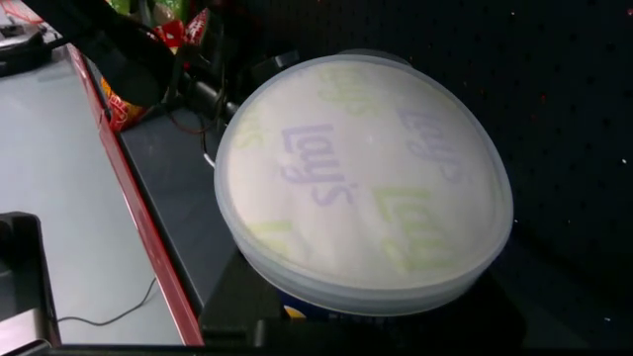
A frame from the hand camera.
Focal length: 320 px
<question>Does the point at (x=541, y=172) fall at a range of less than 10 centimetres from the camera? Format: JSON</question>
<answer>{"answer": false}</answer>
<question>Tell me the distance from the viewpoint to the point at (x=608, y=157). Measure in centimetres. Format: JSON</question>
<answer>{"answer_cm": 26.0}</answer>
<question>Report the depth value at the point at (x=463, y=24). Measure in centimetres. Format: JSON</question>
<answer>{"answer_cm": 31.2}</answer>
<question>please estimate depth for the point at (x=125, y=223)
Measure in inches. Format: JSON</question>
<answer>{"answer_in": 61.4}</answer>
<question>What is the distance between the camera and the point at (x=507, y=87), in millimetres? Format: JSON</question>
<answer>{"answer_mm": 301}</answer>
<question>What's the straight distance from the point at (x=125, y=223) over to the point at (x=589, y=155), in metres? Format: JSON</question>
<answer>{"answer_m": 1.742}</answer>
